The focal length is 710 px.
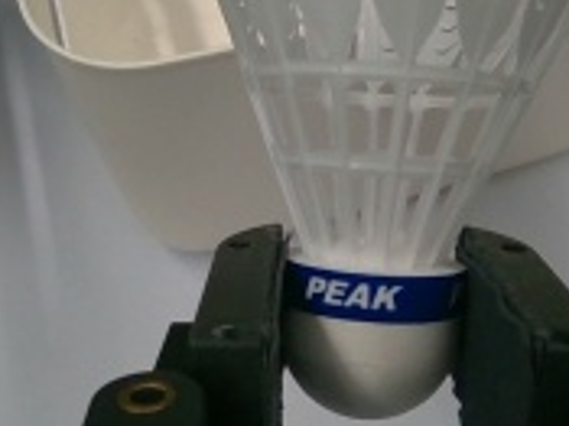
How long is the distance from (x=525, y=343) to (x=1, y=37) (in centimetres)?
39.1

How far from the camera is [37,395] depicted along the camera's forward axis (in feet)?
1.005

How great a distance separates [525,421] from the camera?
7.3cm

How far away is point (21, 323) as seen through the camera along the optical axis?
322 millimetres

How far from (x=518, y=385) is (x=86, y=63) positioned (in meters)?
0.161

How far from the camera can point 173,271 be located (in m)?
0.332

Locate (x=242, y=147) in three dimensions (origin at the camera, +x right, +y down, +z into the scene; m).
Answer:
(-0.015, -0.023, 0.253)

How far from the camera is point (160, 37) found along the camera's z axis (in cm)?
39.3

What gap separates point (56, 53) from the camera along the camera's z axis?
7.97 inches

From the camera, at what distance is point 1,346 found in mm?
317

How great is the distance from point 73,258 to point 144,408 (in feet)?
0.930

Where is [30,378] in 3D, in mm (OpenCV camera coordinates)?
(-111, 73, 310)

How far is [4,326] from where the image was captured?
321mm

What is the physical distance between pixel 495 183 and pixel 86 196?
0.204m
